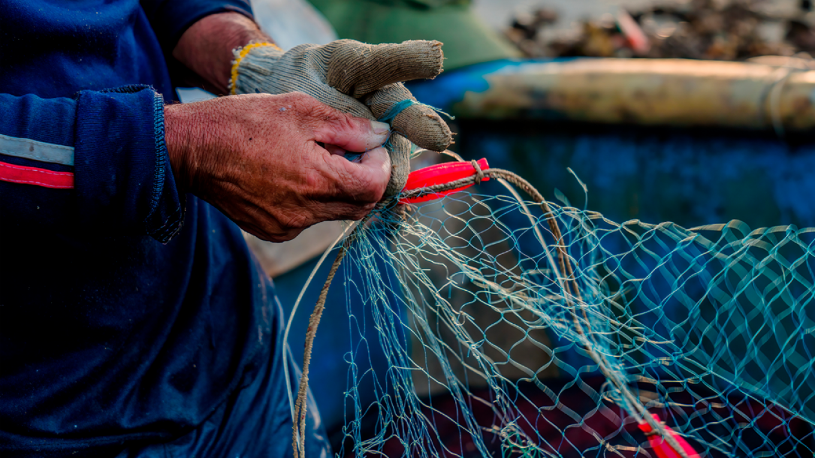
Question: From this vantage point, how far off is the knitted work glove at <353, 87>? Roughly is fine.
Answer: roughly 17 inches

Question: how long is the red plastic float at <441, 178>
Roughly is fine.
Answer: roughly 3 inches

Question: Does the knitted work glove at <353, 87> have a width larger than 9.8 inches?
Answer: no

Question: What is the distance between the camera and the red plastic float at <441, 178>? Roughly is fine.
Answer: roughly 20 inches

